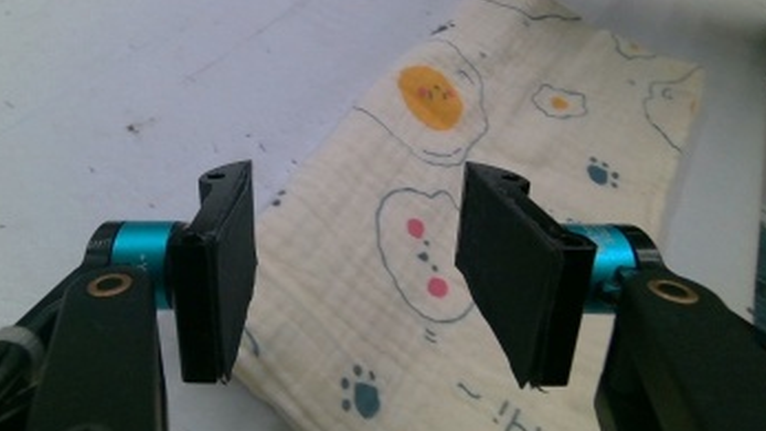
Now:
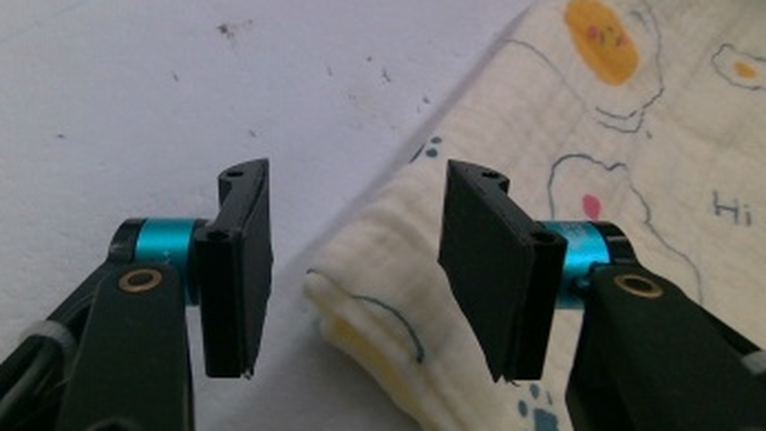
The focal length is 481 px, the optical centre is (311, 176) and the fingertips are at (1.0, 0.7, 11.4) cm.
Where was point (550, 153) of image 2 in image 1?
[378, 191]
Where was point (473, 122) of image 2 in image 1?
[310, 176]
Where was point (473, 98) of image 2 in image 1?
[315, 157]
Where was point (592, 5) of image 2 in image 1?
[422, 71]
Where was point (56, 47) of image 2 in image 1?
out of view
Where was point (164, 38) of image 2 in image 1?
[84, 141]
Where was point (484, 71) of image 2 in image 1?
[331, 134]
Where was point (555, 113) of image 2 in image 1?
[382, 160]
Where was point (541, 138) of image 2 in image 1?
[370, 180]
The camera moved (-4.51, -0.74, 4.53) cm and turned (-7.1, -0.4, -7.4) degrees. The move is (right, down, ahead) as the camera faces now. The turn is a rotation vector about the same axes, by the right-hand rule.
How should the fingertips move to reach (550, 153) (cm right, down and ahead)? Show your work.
Same point in image 1: (378, 191)
Lens distortion: small
Without the rotation = (378, 191) rotated by (7.1, 0.4, 7.4) degrees = (383, 140)
Parallax in x = 383 - 550 = -167 px
Pixels from centre = 383 - 311 = 72 px
Depth = (focal length * move right - pixels from centre * move ahead) / parallax = (481 * (-4.51) - 72 * 4.53) / (-167) = (-2169.31 - 326.16) / (-167) = -2495.47 / (-167) = 14.9 cm
Right of the camera = (x - centre x) * depth / focal length = (550 - 311) * 14.9 / 481 = 7.4 cm
Down from the camera = (y - centre y) * depth / focal length = (153 - 176) * 14.9 / 481 = -0.7 cm
From the fingertips = (right, down, depth) - fingertips = (7.4, -0.7, 14.9) - (1.0, 0.7, 11.4) = (6.4, -1.4, 3.5) cm
Between the fingers? no
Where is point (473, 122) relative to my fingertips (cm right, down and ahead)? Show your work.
Same point in image 1: (310, 176)
Lens distortion: small
Without the rotation = (310, 176) rotated by (7.1, 0.4, 7.4) degrees = (317, 116)
Parallax in x = 317 - 473 = -156 px
Pixels from centre = 317 - 311 = 6 px
Depth = (focal length * move right - pixels from centre * move ahead) / parallax = (481 * (-4.51) - 6 * 4.53) / (-156) = (-2169.31 - 27.18) / (-156) = -2196.49 / (-156) = 14.1 cm
Right of the camera = (x - centre x) * depth / focal length = (473 - 311) * 14.1 / 481 = 4.7 cm
Down from the camera = (y - centre y) * depth / focal length = (122 - 176) * 14.1 / 481 = -1.6 cm
From the fingertips = (right, down, depth) - fingertips = (4.7, -1.6, 14.1) - (1.0, 0.7, 11.4) = (3.7, -2.3, 2.7) cm
Between the fingers? no
